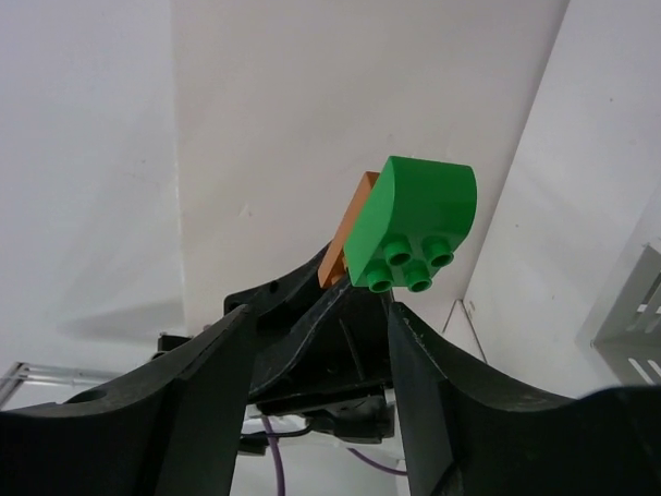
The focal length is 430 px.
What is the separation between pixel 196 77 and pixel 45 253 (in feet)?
1.492

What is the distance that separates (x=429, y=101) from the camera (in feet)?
2.162

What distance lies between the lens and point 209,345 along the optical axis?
0.338 feet

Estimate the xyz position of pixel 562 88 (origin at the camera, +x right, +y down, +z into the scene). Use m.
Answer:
(0.313, -0.215, 0.574)

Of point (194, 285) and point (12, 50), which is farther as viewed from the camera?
point (194, 285)

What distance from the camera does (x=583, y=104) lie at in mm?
522

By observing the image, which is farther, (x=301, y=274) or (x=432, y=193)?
(x=301, y=274)

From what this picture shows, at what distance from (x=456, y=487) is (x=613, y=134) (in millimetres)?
515

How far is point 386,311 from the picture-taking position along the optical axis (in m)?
0.196

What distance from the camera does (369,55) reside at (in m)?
0.627

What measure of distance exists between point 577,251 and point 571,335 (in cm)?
9.9

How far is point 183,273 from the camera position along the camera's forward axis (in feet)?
2.705

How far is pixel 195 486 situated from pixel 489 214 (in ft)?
2.446

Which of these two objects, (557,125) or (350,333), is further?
(557,125)

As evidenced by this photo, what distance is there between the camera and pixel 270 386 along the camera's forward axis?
8.72 inches

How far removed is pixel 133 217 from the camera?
0.765m

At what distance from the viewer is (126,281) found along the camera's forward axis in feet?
2.734

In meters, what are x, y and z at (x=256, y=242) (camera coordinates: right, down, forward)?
(-0.135, -0.010, 0.792)

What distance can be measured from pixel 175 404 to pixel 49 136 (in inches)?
30.91

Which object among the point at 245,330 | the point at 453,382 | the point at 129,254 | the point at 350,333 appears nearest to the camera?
the point at 453,382

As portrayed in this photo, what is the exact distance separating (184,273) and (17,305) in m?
0.362

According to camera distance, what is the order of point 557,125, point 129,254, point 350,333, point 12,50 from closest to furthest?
point 350,333 < point 557,125 < point 12,50 < point 129,254

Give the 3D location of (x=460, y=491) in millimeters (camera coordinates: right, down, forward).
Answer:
(20, 38, 66)
